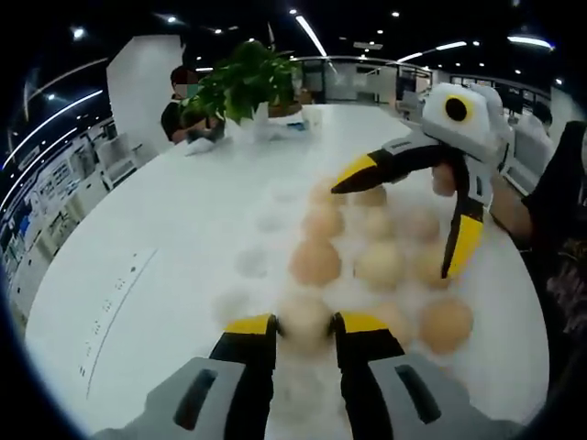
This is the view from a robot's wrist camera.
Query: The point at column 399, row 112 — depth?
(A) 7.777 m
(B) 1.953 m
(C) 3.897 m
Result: C
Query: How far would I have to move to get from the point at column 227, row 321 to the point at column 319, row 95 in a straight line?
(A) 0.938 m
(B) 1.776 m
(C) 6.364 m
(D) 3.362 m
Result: C
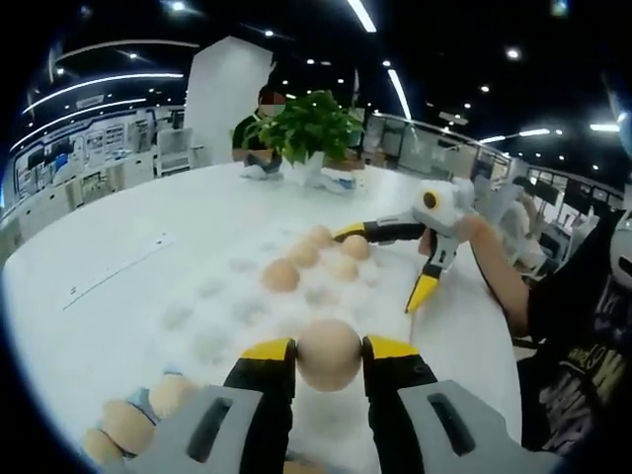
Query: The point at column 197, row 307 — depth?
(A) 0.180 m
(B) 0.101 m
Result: A
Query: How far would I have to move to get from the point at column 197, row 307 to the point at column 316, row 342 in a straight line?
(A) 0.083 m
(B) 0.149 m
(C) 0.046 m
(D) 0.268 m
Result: B
